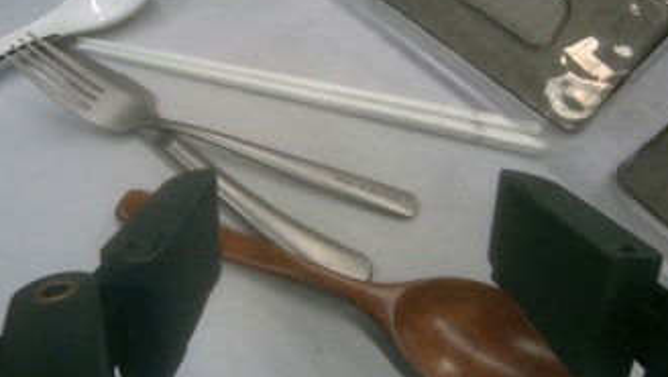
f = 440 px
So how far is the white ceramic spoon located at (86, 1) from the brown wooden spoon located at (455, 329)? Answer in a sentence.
Going straight from the white ceramic spoon located at (86, 1) to the brown wooden spoon located at (455, 329) covers 25.0 cm.

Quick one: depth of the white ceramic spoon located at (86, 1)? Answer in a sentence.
The white ceramic spoon located at (86, 1) is at a depth of 23.7 cm.

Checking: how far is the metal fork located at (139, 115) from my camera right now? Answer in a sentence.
The z-distance from the camera to the metal fork located at (139, 115) is 20.5 cm.

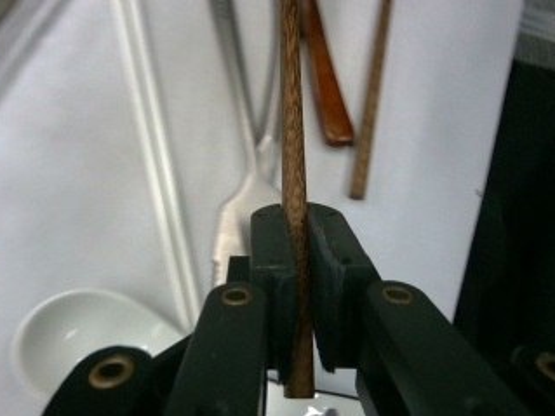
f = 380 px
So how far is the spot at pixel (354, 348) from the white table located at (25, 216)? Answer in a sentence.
Going straight from the spot at pixel (354, 348) to the white table located at (25, 216) covers 15.2 cm.

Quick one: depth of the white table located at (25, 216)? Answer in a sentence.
The white table located at (25, 216) is at a depth of 16.0 cm.

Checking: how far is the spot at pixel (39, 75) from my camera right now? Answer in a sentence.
The z-distance from the camera to the spot at pixel (39, 75) is 18.1 cm.

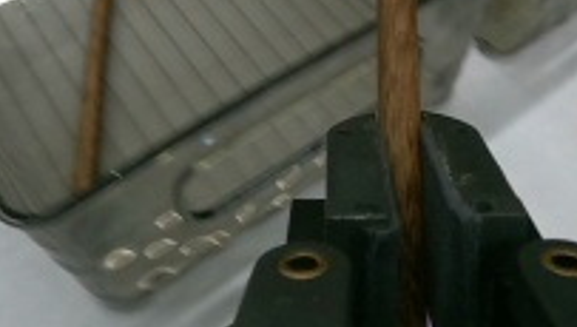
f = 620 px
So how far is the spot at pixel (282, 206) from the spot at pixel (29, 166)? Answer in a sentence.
Going straight from the spot at pixel (282, 206) to the spot at pixel (29, 166) covers 9.0 cm.

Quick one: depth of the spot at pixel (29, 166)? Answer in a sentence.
The spot at pixel (29, 166) is at a depth of 22.6 cm.

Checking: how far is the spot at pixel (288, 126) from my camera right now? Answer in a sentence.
The z-distance from the camera to the spot at pixel (288, 126) is 17.2 cm.

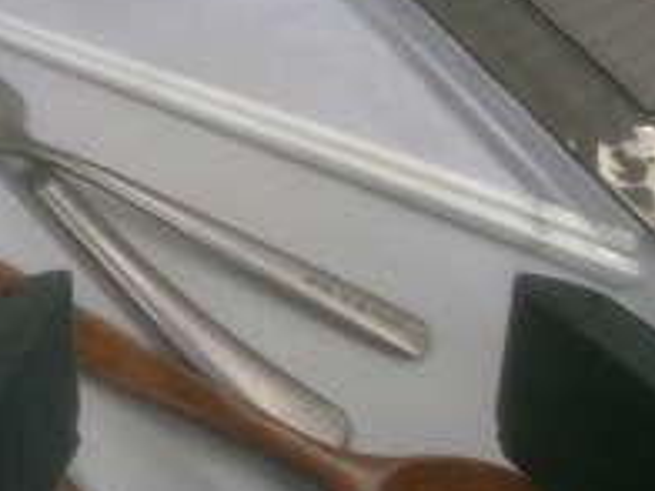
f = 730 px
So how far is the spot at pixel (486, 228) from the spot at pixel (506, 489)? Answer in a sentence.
Going straight from the spot at pixel (486, 228) to the spot at pixel (506, 489) covers 8.5 cm.

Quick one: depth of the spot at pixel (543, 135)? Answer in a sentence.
The spot at pixel (543, 135) is at a depth of 25.8 cm.

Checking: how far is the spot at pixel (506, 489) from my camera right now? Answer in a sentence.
The z-distance from the camera to the spot at pixel (506, 489) is 17.4 cm.

